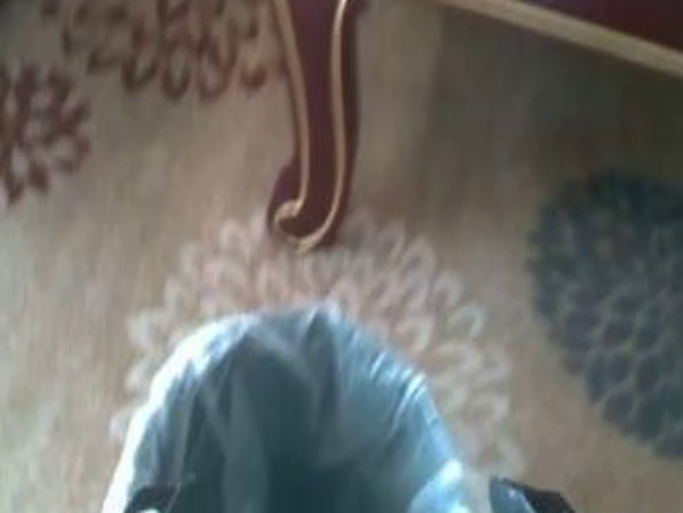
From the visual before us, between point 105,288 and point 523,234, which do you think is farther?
point 523,234

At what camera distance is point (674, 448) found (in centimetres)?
75.2

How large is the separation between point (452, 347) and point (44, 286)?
1.613ft

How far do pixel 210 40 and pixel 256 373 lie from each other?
2.061 ft

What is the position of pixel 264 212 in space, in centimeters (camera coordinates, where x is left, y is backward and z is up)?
(10.2, -84.7, 4.3)

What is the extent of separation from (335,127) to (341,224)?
0.548 ft

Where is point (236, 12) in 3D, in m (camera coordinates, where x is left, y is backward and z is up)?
(0.169, -1.039, 0.294)

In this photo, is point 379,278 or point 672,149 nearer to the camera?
point 379,278

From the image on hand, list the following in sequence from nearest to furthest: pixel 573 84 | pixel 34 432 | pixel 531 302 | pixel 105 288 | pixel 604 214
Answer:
pixel 34 432 → pixel 105 288 → pixel 531 302 → pixel 604 214 → pixel 573 84

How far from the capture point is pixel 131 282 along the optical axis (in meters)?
0.767

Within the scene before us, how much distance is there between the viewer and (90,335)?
0.725 m

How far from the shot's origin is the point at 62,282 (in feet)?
2.473

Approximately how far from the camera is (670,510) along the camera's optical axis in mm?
715

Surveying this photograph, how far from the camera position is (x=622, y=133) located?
1.008 meters

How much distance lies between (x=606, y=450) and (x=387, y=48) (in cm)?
56.0

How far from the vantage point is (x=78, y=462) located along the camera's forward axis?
25.62 inches

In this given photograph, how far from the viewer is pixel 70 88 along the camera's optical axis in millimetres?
913

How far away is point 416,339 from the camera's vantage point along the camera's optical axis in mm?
783

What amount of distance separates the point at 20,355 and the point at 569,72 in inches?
34.04

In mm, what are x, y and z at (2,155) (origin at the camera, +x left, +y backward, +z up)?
(449, -837, 101)

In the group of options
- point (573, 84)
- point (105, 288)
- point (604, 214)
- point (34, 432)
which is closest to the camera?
point (34, 432)

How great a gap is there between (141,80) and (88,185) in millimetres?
171
